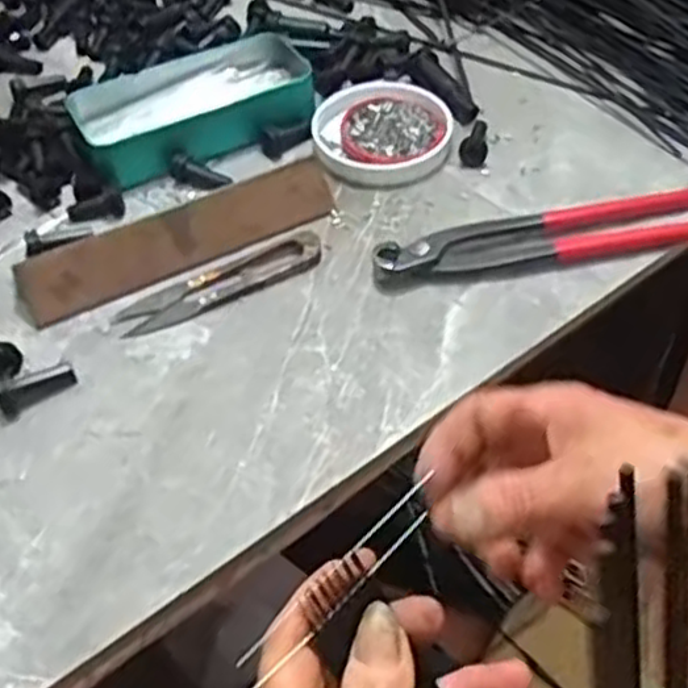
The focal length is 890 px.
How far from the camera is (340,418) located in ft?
1.440

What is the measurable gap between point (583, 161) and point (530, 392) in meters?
0.259

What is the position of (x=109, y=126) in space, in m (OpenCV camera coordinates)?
(-0.155, -0.144, 0.591)

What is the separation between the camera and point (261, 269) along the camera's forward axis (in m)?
0.506

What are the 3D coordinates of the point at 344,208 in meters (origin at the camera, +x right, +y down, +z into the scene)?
(0.000, -0.084, 0.550)

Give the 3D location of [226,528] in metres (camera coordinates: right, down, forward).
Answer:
(-0.052, 0.082, 0.402)

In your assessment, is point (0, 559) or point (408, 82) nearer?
point (0, 559)

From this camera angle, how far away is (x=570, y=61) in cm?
62.8

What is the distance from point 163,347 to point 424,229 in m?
0.166

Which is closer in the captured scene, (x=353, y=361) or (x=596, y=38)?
(x=353, y=361)

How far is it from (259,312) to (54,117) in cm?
23.1

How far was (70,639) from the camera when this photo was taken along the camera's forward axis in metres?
0.379

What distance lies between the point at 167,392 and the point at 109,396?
31 millimetres

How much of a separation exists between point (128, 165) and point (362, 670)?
1.198 feet

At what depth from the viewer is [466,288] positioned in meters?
0.486

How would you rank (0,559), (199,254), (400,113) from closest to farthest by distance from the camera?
(0,559), (199,254), (400,113)

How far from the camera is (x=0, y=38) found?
0.677 meters

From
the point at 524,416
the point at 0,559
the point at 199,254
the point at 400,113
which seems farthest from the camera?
the point at 400,113

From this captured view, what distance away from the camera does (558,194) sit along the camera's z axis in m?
0.549

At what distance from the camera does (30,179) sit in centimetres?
57.4

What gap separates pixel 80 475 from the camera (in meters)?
0.427

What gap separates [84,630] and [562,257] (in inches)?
12.16

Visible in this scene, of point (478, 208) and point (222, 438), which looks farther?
point (478, 208)
